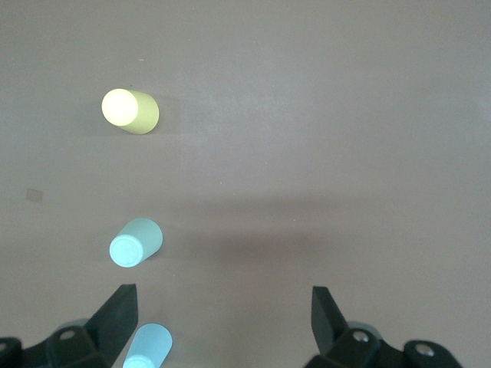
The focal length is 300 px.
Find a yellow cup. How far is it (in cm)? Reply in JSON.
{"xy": [131, 111], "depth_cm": 45.4}
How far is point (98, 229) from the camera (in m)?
0.57
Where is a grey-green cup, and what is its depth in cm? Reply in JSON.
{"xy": [136, 241], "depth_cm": 48.7}
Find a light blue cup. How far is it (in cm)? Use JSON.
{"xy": [147, 347], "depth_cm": 53.3}
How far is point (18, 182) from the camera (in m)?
0.56
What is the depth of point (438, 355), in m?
0.09
